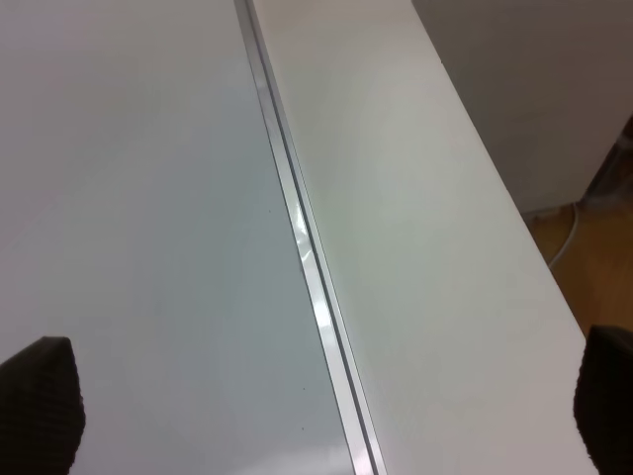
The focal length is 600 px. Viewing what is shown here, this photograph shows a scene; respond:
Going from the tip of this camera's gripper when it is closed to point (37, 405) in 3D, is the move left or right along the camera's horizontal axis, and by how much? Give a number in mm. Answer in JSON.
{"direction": "left", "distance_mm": 49}

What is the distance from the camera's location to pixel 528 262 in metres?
0.423

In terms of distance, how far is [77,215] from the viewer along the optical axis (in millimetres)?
431

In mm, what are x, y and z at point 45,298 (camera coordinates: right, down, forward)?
(-176, 39, 390)

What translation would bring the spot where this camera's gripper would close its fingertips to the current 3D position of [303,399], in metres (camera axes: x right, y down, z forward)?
(-0.012, 0.065, 0.238)

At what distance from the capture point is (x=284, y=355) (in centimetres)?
37.4

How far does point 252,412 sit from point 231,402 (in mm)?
14

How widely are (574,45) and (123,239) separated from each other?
0.721 meters

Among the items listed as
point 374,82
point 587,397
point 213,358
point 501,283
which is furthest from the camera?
point 374,82

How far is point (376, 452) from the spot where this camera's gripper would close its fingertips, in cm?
24.1

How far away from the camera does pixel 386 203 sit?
449mm

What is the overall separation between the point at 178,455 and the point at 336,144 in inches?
10.26

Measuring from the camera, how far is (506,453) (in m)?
0.344

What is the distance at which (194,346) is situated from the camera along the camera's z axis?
37.4 cm

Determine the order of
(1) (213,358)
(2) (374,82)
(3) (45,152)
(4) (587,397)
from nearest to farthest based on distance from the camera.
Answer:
(4) (587,397)
(1) (213,358)
(3) (45,152)
(2) (374,82)

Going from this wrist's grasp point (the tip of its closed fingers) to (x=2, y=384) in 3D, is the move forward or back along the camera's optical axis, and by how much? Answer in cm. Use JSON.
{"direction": "back", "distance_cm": 2.5}

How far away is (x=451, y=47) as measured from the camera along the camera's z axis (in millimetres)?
832

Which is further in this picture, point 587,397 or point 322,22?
point 322,22

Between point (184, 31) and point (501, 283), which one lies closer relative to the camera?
point (501, 283)

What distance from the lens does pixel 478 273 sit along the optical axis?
0.415 m

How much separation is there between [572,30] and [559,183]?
1.364 feet

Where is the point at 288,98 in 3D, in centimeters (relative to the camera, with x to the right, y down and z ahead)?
(-2.6, -11.8, 51.1)

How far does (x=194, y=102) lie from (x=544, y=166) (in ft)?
2.682

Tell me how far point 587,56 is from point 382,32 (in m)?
0.465

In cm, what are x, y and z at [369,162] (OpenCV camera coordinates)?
(4.0, -5.9, 47.2)

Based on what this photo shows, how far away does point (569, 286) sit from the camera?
1254mm

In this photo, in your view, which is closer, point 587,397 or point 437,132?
point 587,397
